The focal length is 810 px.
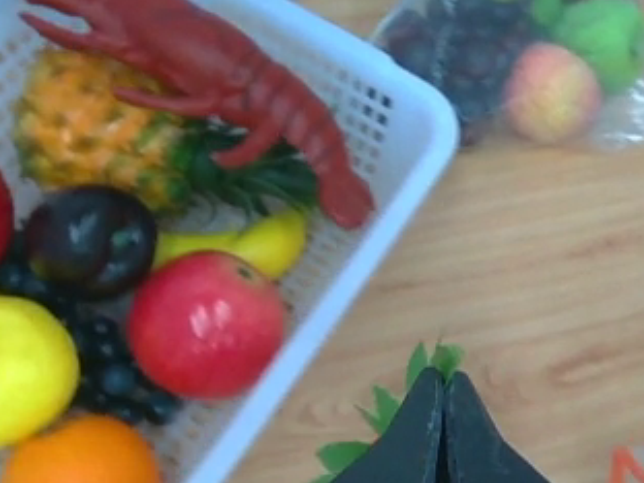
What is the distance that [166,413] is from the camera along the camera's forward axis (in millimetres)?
464

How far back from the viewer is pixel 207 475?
1.187ft

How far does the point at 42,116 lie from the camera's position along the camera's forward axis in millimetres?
463

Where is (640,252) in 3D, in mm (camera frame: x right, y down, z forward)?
(219, 7, 532)

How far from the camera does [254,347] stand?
0.43 metres

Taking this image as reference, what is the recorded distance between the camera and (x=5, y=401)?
392mm

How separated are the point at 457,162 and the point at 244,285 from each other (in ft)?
0.68

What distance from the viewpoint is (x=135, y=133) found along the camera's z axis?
1.509 ft

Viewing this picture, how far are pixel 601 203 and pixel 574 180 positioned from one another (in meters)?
0.03

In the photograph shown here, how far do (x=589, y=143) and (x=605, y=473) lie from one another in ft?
0.78

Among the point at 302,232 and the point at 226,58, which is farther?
the point at 302,232

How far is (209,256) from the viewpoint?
1.439ft

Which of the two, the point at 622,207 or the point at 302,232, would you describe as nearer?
the point at 302,232

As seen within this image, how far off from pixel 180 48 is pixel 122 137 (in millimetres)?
60

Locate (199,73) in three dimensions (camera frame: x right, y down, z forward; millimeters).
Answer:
(-62, -87, 437)

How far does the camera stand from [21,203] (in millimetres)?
519

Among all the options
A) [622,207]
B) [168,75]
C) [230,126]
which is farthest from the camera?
[622,207]

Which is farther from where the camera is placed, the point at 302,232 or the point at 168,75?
the point at 302,232

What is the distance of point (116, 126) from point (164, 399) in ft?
0.49

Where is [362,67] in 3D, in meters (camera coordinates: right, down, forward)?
(0.024, -0.101, 0.477)

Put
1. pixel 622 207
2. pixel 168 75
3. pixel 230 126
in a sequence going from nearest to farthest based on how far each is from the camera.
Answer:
pixel 168 75
pixel 230 126
pixel 622 207

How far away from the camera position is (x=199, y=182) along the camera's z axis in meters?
0.49

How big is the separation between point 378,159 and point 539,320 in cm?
14.6
